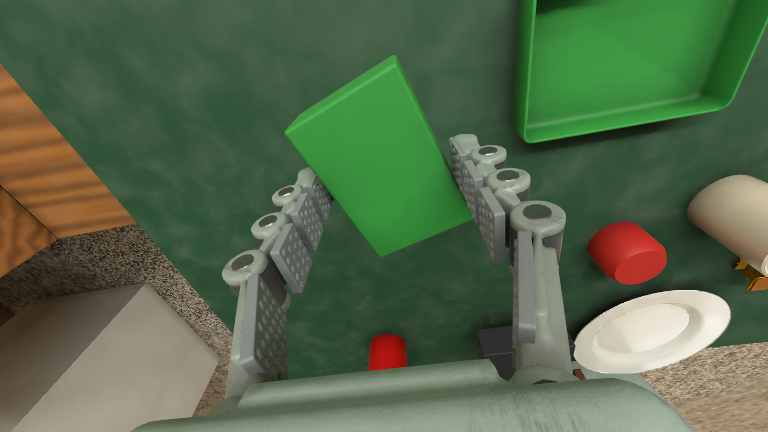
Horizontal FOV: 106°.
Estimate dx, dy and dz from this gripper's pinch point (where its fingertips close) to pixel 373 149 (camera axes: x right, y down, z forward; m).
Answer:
(-0.007, -0.015, -0.010)

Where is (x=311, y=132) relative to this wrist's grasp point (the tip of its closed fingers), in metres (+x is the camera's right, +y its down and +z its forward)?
(-0.035, -0.022, -0.014)

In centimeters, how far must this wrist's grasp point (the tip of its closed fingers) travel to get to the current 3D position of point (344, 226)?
24.8

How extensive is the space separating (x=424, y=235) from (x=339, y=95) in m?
0.086

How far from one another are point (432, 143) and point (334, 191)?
0.180ft

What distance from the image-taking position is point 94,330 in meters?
1.338

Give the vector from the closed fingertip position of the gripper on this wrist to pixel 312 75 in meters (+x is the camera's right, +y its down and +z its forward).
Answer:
(-0.072, -0.121, 0.137)

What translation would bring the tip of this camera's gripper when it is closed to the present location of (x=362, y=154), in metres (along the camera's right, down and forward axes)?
(-0.012, -0.013, -0.008)

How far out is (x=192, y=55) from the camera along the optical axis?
278 mm

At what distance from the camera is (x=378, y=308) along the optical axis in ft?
1.586

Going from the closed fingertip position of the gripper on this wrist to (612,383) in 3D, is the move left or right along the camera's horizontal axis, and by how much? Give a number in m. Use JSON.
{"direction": "right", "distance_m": 0.027}

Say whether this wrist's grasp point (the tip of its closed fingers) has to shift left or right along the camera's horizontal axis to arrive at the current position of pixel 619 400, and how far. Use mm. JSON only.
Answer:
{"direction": "right", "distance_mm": 26}

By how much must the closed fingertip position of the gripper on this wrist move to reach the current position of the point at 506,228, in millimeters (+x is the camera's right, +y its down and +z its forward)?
(41, 21, -45)

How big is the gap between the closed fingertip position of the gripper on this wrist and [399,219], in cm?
2.3

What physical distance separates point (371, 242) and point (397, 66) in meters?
0.093

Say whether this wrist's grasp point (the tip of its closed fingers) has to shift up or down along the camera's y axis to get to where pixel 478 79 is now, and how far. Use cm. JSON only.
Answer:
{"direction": "up", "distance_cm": 11.7}

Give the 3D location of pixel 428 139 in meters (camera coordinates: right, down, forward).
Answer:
(0.021, -0.035, 0.136)

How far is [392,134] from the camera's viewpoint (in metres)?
0.135

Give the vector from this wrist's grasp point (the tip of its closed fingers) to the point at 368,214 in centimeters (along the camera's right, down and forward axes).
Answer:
(-1.0, 1.5, 1.1)

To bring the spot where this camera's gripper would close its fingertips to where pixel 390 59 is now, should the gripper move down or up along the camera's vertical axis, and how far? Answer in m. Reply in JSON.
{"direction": "up", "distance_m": 0.054}
